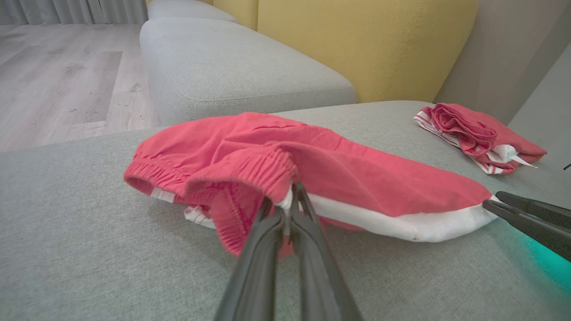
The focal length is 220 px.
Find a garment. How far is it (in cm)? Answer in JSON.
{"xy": [431, 206], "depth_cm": 18.9}
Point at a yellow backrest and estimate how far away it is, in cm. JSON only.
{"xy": [387, 41], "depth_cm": 62.1}
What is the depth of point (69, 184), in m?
0.20
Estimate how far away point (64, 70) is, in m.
1.29
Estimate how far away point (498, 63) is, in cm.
63.0
